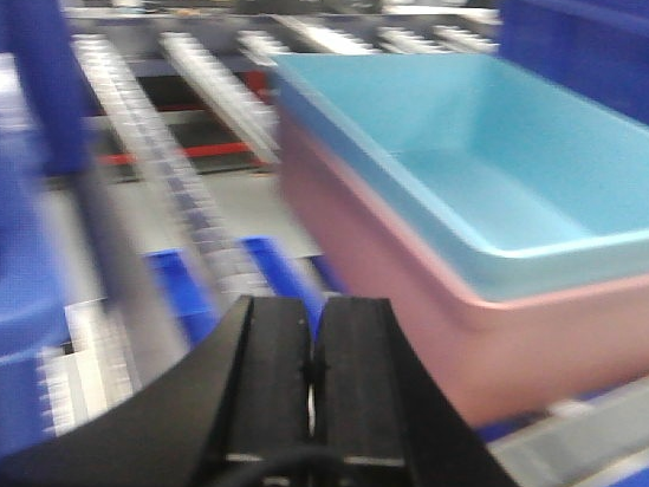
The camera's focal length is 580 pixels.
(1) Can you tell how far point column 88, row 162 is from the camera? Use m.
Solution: 0.558 metres.
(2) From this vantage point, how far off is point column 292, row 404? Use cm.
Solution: 8.8 centimetres.
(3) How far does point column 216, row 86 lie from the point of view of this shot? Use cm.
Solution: 88.7 centimetres.
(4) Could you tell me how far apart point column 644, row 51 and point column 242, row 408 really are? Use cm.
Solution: 63.8 centimetres.
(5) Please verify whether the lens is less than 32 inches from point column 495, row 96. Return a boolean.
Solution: True
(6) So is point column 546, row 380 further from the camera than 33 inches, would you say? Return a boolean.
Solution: False
